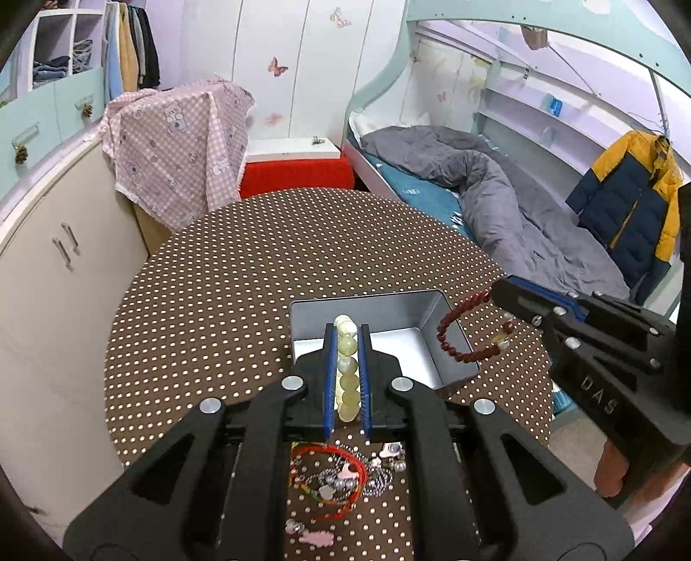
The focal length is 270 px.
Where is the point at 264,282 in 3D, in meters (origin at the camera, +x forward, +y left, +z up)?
(0.303, 0.096, -0.017)

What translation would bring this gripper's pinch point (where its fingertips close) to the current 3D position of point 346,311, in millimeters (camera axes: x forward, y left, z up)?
(100, 0, -4)

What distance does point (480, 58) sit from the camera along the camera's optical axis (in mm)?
1398

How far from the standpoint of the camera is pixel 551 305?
10.5 cm

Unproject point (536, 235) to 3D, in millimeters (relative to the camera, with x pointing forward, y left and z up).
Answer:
(896, -780, 129)

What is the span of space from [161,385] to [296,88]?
66.43 inches

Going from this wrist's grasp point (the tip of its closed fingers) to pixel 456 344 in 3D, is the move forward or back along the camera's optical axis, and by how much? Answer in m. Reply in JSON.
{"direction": "forward", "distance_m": 0.084}

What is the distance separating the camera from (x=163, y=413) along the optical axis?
0.170 m

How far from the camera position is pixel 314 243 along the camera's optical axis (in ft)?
1.198

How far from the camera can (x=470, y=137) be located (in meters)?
1.482

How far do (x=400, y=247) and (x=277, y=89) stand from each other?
4.906 ft

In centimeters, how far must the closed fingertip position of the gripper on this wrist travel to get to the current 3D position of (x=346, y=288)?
18.5

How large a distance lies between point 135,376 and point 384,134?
159.0 cm

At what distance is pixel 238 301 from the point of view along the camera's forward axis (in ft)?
0.906

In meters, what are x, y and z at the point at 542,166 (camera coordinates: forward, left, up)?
(1.353, -1.324, 0.682)

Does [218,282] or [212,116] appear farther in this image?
[212,116]

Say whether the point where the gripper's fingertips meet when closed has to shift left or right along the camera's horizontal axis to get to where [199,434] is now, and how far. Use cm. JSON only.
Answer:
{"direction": "left", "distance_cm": 3.9}

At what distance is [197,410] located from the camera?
61mm

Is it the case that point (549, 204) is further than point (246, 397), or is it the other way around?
point (549, 204)

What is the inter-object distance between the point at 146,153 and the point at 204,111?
0.287 meters

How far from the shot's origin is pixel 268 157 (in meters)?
1.360

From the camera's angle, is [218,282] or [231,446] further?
[218,282]

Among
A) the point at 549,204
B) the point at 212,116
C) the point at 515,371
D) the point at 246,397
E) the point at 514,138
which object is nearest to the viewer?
the point at 246,397

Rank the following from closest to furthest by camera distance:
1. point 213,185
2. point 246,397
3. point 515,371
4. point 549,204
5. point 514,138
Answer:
point 246,397, point 515,371, point 213,185, point 549,204, point 514,138

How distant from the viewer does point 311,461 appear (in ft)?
0.566

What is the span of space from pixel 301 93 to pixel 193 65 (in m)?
0.715

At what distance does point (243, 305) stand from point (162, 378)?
12.1 cm
